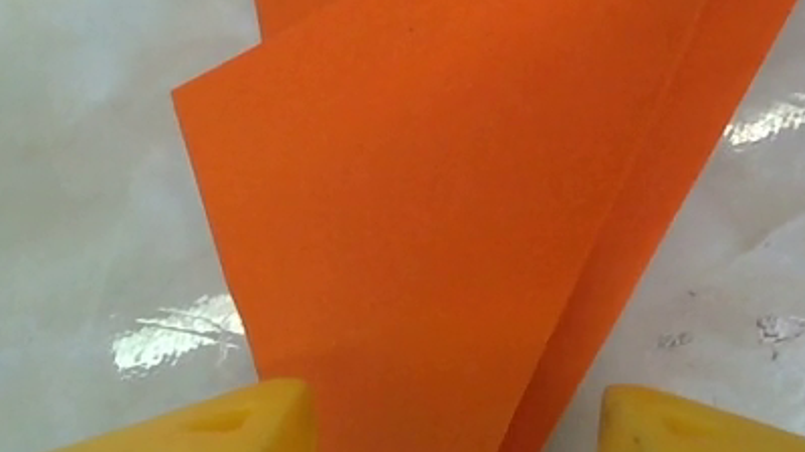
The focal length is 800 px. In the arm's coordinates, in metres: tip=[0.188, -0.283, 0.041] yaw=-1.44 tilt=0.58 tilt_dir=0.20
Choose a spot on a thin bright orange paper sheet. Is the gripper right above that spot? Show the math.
Thin bright orange paper sheet: at (412, 204)
Going straight down, the gripper lands at: (460, 408)
Error right in the image ≈ -0.007 m
Error up in the image ≈ 0.025 m
Image right, in the arm's axes = (cos(yaw), sin(yaw)) = (cos(-1.44), sin(-1.44)) = (0.130, -0.991)
Image up, in the arm's axes = (-sin(yaw), cos(yaw)) = (0.991, 0.130)
Move = error right × image right + error up × image up = -0.007 × (0.130, -0.991) + 0.025 × (0.991, 0.130) = (0.024, 0.010) m
Target = tip + move = (0.188, -0.283) + (0.024, 0.010) = (0.212, -0.273) m
Distance to move = √(0.024² + 0.010²) = 0.026 m
Lined up (within 0.02 m)? 0.026 ≥ 0.02, so no
